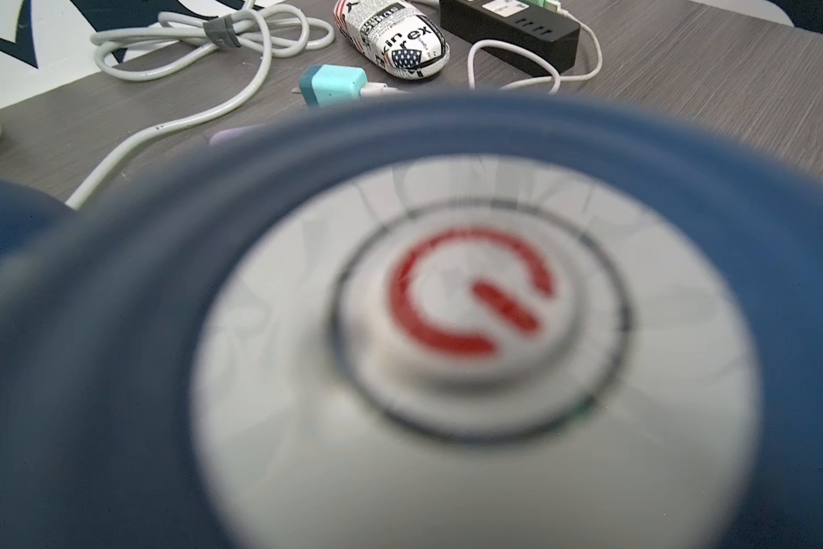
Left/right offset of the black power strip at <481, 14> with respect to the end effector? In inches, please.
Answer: Approximately 0.7in right.
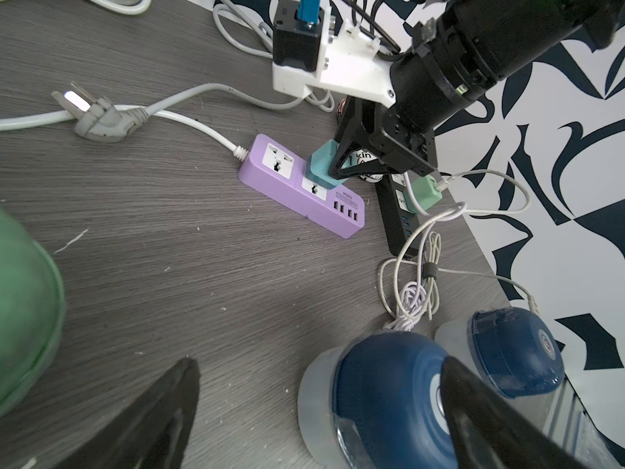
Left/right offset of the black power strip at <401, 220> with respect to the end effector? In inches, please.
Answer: Approximately 5.1in right.
